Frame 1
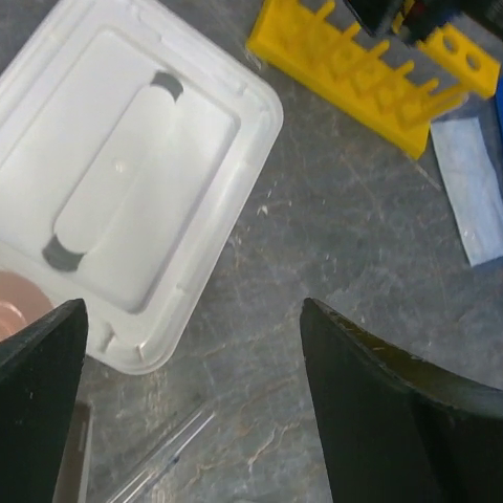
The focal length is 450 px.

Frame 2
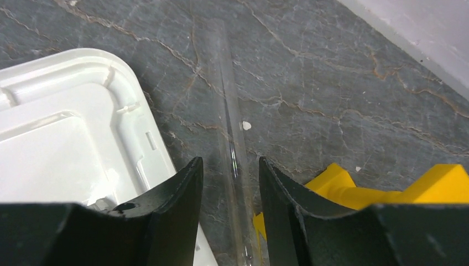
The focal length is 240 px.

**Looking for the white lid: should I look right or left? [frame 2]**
left

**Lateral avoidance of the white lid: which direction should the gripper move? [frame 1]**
right

